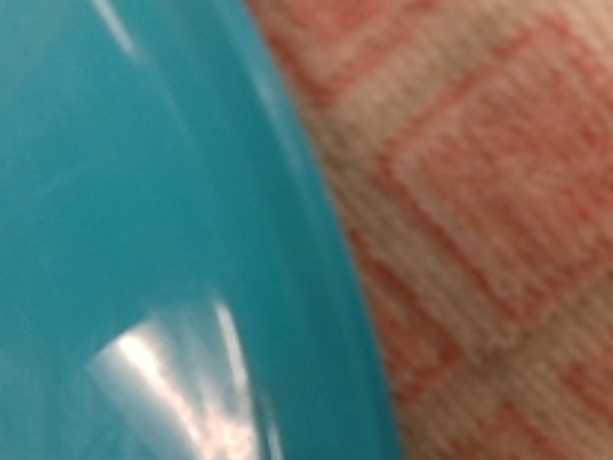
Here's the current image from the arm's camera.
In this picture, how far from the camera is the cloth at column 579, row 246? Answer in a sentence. The picture puts the cloth at column 579, row 246 at a depth of 7.0 centimeters.
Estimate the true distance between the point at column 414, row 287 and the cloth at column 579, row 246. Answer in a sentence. The cloth at column 579, row 246 lies at a distance from the point at column 414, row 287 of about 1.3 centimeters.
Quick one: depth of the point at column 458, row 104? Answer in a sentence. The camera sees the point at column 458, row 104 at a depth of 7.1 centimeters.
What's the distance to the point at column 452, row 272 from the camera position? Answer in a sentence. The camera is separated from the point at column 452, row 272 by 7.4 centimeters.
